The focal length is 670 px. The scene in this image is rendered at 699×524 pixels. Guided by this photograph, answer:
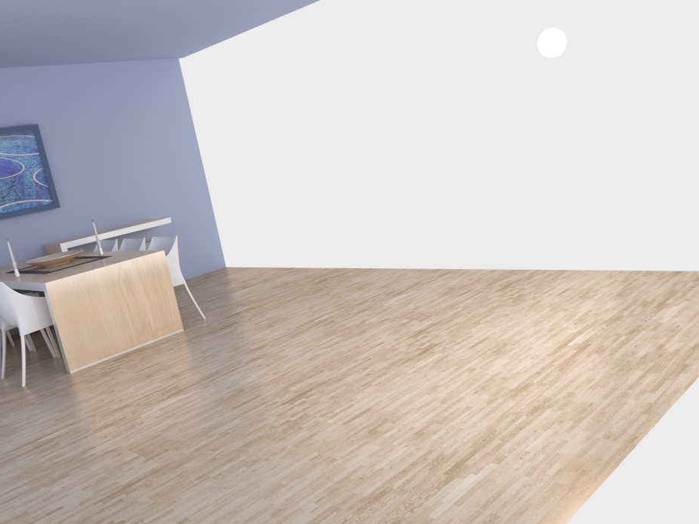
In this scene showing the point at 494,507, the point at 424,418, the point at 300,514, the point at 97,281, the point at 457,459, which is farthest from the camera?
the point at 97,281

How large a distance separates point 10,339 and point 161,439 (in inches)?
147

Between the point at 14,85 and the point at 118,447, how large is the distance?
507 cm

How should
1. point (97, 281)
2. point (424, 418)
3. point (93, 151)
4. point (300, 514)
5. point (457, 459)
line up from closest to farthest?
point (300, 514), point (457, 459), point (424, 418), point (97, 281), point (93, 151)

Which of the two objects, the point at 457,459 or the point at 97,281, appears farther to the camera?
the point at 97,281

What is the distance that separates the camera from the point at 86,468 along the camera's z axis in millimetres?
3295

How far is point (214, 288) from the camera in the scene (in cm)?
747

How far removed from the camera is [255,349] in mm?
4774

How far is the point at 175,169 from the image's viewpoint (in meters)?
8.30

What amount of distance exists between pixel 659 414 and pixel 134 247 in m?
5.18

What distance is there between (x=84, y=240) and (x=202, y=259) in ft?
5.86

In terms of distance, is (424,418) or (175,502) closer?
(175,502)

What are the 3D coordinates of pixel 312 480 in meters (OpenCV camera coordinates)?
(-0.15, 0.91, 2.74)

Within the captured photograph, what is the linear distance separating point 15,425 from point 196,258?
4505 millimetres

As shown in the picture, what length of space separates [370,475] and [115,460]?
1.40 m

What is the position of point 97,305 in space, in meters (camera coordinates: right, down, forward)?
(-1.97, 0.34, 5.22)

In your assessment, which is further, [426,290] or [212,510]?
[426,290]

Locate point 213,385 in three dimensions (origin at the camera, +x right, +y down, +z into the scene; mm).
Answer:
(-853, 776, 4167)

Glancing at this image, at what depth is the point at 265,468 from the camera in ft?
9.62

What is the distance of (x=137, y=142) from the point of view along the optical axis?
7.95 m

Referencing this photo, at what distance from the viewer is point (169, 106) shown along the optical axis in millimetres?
8242

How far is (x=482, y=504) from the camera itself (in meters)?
2.34

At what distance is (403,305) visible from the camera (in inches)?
205
